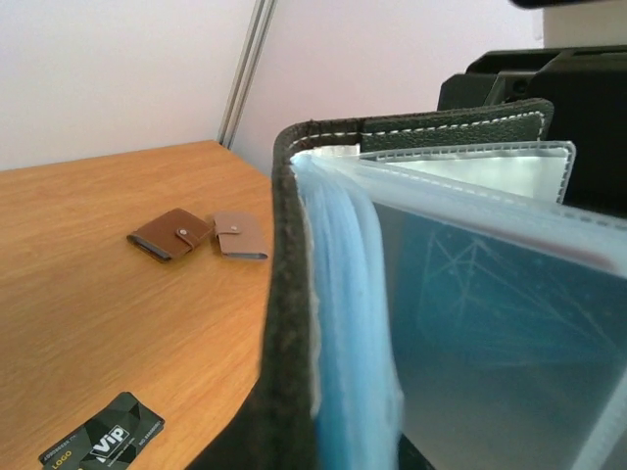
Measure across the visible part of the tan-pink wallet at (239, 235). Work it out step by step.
Physical size ≈ 7.9 cm
Opposite edges: (216, 235), (263, 235)
Size in the image = 263 - 216 = 47 px
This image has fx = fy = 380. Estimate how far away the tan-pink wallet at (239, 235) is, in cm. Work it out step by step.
Distance from the camera = focal length · physical size / size in the image = 380 · 7.9 / 47 = 63.9 cm
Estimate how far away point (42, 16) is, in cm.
49.2
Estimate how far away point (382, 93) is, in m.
0.73
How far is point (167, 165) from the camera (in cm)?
74.3
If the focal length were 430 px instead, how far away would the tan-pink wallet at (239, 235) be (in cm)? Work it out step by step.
Distance from the camera = focal length · physical size / size in the image = 430 · 7.9 / 47 = 72.3 cm
